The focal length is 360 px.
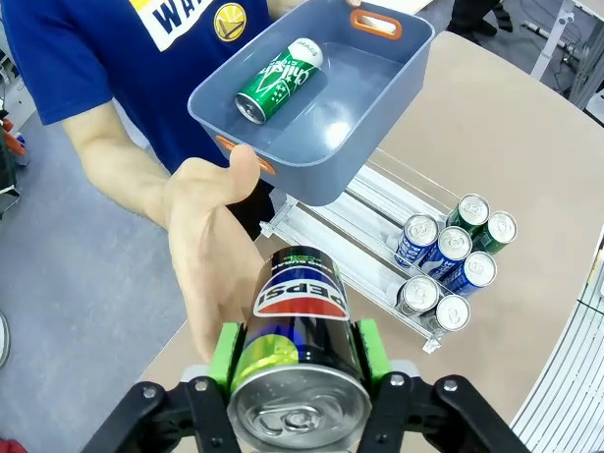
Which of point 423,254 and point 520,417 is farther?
point 520,417

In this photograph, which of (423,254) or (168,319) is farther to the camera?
(168,319)

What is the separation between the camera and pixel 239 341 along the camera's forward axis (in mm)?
135

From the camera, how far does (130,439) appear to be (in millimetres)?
77

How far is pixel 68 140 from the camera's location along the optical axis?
205.1 cm

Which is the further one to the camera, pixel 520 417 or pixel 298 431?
pixel 520 417

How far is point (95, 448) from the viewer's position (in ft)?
0.222

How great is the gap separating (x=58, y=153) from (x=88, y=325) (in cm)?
127.2

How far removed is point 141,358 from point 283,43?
1521mm

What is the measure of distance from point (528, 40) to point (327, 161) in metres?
2.642

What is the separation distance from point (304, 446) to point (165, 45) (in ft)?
1.666

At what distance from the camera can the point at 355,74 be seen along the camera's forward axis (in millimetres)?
473

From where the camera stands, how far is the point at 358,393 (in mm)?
101

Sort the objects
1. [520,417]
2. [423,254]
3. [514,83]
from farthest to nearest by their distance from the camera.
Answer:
[514,83] → [520,417] → [423,254]

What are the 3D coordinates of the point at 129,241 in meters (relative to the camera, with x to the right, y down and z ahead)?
(-0.902, 0.076, 1.697)

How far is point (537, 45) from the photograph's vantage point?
6.322ft

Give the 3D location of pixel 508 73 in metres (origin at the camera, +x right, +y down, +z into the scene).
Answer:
(0.541, -0.403, 0.758)

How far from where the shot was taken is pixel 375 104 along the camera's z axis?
0.338 metres

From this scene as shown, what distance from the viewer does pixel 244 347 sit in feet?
0.404

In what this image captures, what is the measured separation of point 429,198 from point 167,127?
49.7cm

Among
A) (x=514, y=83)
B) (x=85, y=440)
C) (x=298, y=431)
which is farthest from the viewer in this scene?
(x=85, y=440)

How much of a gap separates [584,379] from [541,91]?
73.4cm

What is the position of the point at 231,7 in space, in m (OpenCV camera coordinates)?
(-0.109, -0.338, 0.467)
